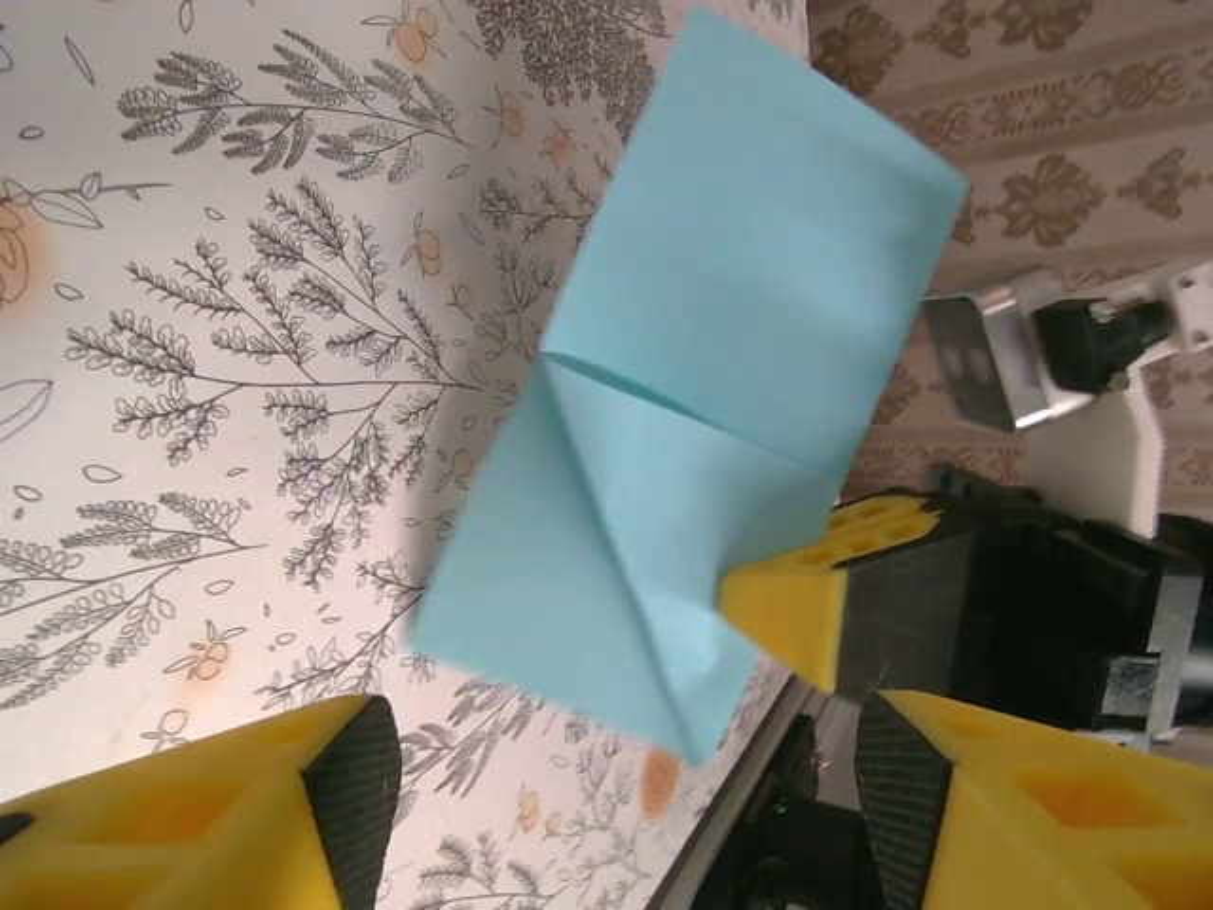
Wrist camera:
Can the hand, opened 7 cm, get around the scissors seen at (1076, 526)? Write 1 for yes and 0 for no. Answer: I can't see the scissors here.
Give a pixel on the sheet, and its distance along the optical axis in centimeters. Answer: (702, 419), 20.6 cm
